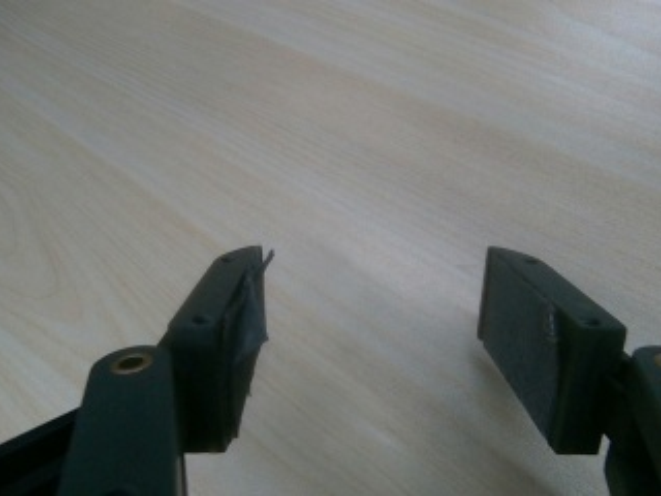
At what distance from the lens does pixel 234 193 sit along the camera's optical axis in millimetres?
158

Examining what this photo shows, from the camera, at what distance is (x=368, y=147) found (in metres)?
0.155

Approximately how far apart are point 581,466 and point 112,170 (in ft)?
0.588

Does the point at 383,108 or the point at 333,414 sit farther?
the point at 383,108

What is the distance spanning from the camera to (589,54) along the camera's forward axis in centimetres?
15.3

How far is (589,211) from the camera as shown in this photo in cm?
13.0

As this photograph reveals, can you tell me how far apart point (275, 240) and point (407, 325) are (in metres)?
0.051

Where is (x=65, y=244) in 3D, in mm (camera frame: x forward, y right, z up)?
(164, -97, 1)

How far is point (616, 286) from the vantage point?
12.0 centimetres

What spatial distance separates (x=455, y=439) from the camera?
11.2 centimetres

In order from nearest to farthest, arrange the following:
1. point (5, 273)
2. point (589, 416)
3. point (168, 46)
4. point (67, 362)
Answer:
point (589, 416) → point (67, 362) → point (5, 273) → point (168, 46)

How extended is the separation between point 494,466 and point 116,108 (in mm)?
191

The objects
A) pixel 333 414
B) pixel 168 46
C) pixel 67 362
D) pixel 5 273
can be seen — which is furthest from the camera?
pixel 168 46

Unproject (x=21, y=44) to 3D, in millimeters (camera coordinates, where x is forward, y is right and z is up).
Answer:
(226, -156, 103)

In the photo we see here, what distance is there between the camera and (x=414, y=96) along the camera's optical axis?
0.528ft

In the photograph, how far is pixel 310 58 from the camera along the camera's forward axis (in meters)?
0.179

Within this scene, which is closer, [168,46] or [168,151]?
[168,151]

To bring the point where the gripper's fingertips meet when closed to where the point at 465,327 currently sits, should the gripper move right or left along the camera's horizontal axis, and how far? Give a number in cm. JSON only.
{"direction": "right", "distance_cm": 2.8}

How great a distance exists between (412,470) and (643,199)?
10.0cm

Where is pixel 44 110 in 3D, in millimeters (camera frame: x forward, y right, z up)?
(199, -127, 61)

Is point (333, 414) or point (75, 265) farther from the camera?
point (75, 265)

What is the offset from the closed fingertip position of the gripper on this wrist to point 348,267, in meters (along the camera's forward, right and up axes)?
(0.026, -0.004, 0.000)

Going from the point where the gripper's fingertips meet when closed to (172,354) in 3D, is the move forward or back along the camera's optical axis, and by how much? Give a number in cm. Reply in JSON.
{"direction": "back", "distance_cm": 4.7}

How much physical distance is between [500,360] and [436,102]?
98 millimetres

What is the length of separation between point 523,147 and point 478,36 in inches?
2.09

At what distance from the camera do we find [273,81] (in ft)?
0.583

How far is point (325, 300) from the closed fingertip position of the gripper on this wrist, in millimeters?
27
